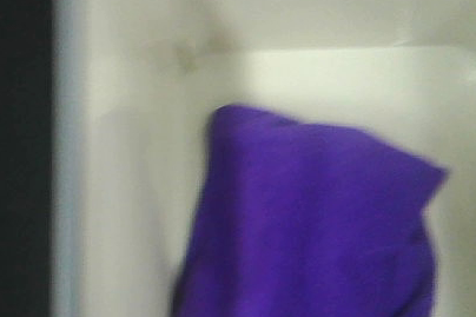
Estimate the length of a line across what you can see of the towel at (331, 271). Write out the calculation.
True size ≈ 14.9 cm
Edge pixels: (189, 241), (433, 293)
Size in the image = √((433 - 189)² + (293 - 241)²) = 249 px
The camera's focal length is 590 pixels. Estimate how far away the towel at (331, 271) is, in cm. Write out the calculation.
Distance from the camera = focal length × true size / size in the image = 590 × 14.9 / 249 = 35.3 cm
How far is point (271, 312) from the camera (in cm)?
34.6
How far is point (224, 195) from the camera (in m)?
0.369
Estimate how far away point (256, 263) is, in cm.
35.0
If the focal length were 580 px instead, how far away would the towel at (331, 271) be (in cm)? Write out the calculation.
Distance from the camera = focal length × true size / size in the image = 580 × 14.9 / 249 = 34.7 cm
